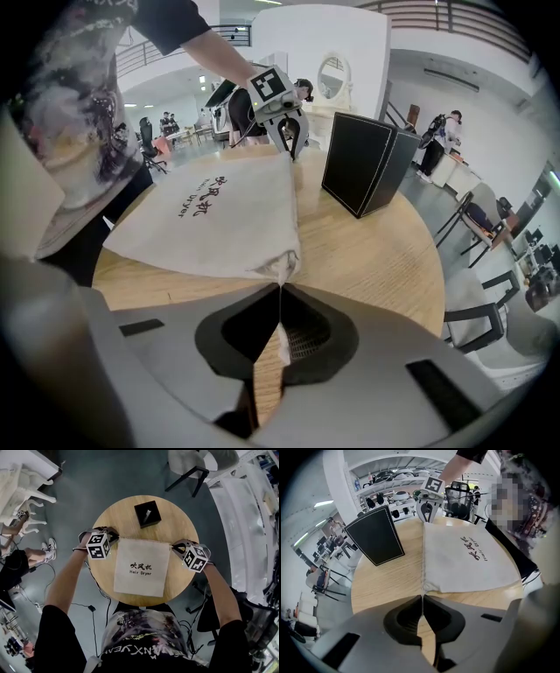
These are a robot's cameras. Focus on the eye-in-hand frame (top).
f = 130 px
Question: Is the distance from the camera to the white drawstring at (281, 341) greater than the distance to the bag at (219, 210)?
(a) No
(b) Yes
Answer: (a) No

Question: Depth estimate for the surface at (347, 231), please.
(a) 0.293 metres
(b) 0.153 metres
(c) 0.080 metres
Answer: (b) 0.153 metres

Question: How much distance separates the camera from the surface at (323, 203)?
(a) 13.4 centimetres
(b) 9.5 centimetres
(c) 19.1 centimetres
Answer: (c) 19.1 centimetres

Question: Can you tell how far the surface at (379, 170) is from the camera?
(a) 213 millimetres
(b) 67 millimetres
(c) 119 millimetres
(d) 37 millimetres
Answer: (c) 119 millimetres

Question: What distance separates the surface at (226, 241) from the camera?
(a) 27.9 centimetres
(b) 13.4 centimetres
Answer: (b) 13.4 centimetres

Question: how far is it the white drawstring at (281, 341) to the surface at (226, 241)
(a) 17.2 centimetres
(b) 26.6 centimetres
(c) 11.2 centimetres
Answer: (c) 11.2 centimetres

